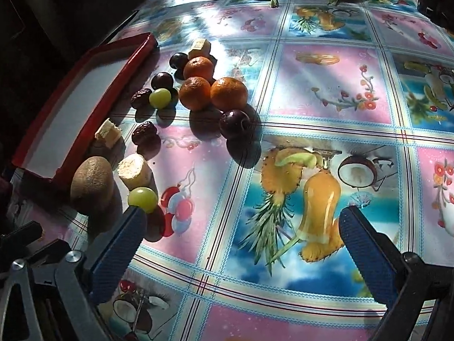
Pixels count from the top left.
Query: Is the red-rimmed tray at 52,148 sitting left or right of the dark purple round fruit at 234,123 in the photo? Answer in JSON.
Result: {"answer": "left"}
Query: is the dark purple round fruit at 234,123 more than 4 cm across
Answer in JSON.
Result: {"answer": false}
